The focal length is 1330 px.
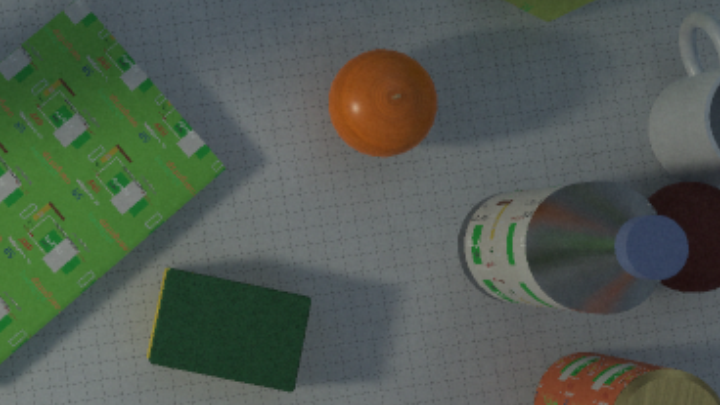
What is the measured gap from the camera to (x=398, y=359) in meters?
0.831

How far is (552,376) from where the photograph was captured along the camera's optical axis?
83.1cm

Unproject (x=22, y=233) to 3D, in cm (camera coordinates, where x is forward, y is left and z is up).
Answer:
(77.1, 19.9, -1.9)

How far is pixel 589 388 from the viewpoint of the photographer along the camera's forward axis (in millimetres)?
772

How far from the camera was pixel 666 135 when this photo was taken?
847 mm

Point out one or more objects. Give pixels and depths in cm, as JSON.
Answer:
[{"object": "sponge", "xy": [229, 329], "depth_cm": 78.1}, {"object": "book", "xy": [22, 192], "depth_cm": 77.2}]

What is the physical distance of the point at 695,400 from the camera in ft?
2.425

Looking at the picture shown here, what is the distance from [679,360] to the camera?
2.851 ft

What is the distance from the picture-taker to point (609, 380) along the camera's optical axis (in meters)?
0.759

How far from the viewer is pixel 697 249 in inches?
31.70
